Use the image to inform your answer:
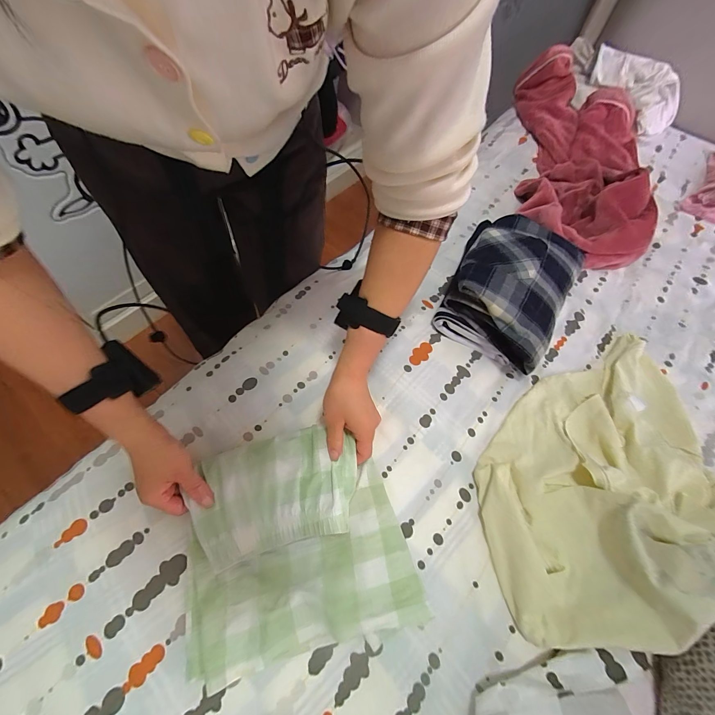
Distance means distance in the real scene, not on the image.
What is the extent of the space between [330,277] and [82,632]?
1.801 feet

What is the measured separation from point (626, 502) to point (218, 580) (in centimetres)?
46.8

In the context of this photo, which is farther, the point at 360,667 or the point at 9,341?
the point at 360,667

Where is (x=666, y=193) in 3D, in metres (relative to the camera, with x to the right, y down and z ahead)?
(0.736, -0.392, 0.757)

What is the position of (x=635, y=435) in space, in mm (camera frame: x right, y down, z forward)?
(386, 108, 442)

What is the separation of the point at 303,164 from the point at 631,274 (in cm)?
67.8

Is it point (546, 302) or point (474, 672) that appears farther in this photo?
point (546, 302)

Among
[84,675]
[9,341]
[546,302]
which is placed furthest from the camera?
[546,302]

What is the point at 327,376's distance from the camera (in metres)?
0.483

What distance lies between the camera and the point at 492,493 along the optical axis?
402 mm

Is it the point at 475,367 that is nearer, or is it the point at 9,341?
the point at 9,341

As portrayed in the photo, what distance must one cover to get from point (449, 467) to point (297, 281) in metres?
0.399

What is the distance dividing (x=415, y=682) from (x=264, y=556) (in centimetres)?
20.0

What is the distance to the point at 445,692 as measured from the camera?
32.5 cm

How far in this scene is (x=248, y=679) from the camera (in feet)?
1.028

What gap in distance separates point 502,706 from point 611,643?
0.425 ft

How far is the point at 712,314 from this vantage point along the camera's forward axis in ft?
2.014

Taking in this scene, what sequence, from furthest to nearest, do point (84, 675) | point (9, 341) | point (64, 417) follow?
point (64, 417)
point (84, 675)
point (9, 341)

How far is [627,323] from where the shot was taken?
587 millimetres

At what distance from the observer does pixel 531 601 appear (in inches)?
13.54

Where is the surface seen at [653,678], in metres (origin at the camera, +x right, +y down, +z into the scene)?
(0.292, 0.317, 0.314)

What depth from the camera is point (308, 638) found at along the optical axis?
0.329 meters

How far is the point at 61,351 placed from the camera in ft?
0.956
